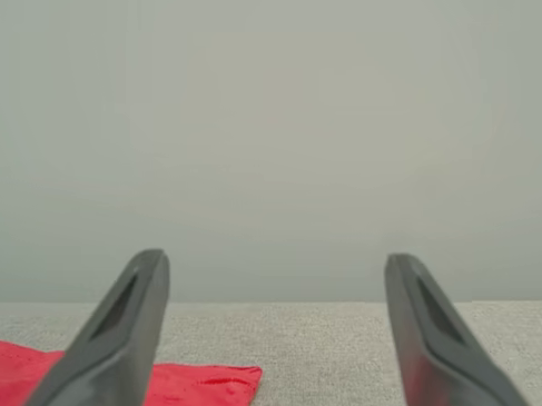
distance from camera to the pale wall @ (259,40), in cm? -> 54.6cm
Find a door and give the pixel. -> not in frame
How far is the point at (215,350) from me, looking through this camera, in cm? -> 37.7cm
